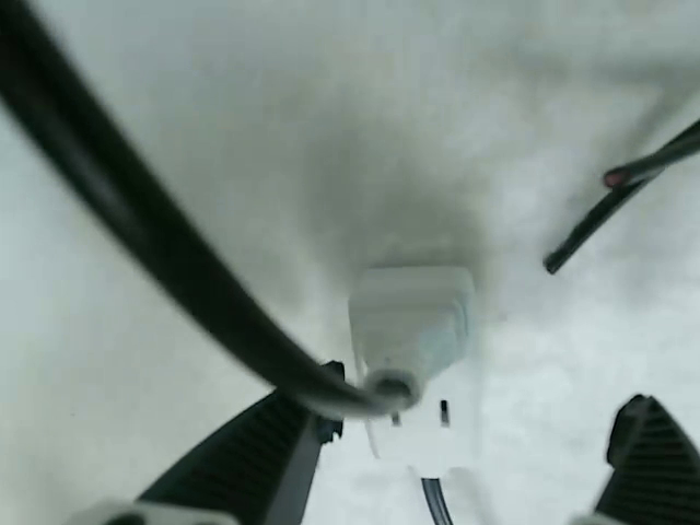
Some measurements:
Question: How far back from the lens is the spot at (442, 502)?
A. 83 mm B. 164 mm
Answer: B.

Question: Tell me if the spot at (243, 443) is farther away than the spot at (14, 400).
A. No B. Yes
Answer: A.

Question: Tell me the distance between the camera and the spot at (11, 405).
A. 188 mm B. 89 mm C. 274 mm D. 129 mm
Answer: A.

